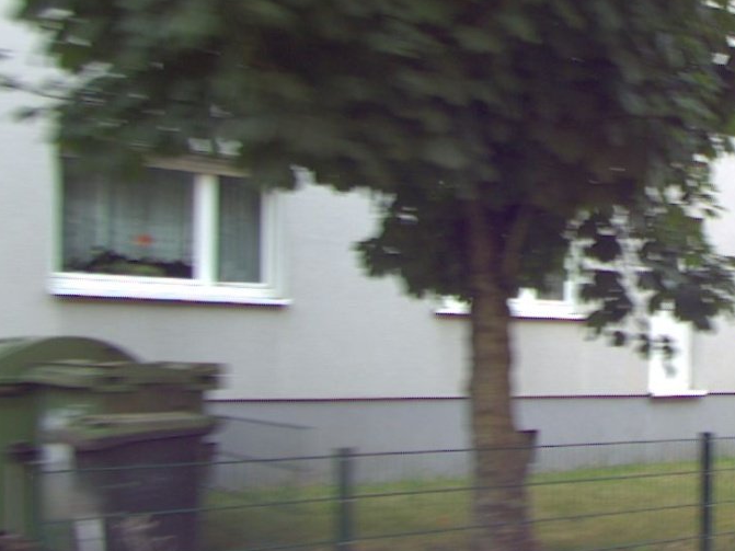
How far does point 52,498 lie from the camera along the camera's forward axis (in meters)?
4.87

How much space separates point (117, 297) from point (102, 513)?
15.0 ft

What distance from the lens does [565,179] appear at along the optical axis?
19.5 feet

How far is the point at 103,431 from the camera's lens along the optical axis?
18.3 ft

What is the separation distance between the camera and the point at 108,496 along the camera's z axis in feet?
17.7

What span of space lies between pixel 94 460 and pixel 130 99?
5.89 ft

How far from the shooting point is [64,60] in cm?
655

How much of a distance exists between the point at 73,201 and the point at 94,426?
16.6 ft

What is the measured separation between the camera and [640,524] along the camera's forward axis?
7422 mm

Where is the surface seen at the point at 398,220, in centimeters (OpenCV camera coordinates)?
(19, -29, 605)

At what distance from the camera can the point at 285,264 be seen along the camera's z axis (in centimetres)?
1063

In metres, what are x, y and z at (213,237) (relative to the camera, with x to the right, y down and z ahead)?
(-1.35, -0.33, 10.63)

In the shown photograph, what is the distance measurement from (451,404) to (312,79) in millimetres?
6890

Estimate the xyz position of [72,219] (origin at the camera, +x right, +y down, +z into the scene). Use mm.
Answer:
(-2462, -441, 10326)

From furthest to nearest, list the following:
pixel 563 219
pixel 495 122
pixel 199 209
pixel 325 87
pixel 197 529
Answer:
pixel 199 209 > pixel 563 219 > pixel 197 529 > pixel 495 122 > pixel 325 87

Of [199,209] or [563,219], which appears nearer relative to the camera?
[563,219]

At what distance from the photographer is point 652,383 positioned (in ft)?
42.5

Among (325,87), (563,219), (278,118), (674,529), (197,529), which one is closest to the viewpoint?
(278,118)

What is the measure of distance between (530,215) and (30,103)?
8.50 feet

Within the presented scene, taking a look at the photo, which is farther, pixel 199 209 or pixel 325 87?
pixel 199 209

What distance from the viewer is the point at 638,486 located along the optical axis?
9.64m

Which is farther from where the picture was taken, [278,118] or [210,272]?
[210,272]

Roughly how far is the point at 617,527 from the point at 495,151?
9.30 ft
